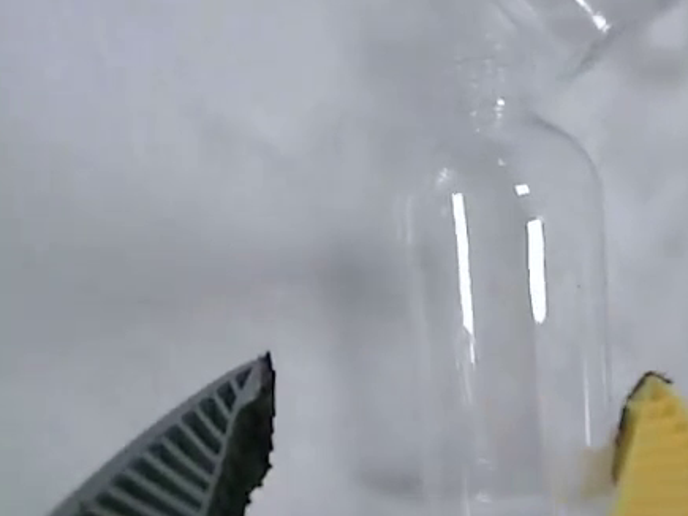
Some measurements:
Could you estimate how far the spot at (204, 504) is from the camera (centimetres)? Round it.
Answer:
10 centimetres
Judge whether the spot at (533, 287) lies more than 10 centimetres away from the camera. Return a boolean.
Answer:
true
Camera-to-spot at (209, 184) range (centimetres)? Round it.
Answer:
17 centimetres
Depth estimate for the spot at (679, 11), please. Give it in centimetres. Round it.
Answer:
15 centimetres
